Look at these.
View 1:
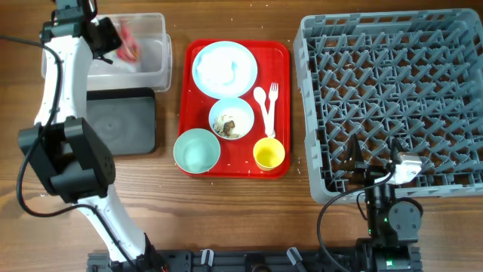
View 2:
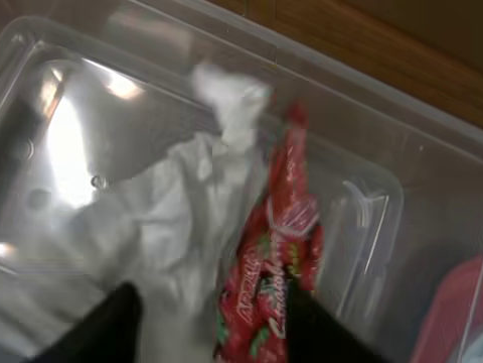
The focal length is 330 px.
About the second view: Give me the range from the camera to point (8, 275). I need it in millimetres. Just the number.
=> 202
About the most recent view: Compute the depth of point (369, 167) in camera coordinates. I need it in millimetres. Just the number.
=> 253
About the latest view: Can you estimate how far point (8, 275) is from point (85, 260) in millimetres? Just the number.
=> 50
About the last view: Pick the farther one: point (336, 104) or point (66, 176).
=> point (66, 176)
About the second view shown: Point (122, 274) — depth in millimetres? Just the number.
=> 215
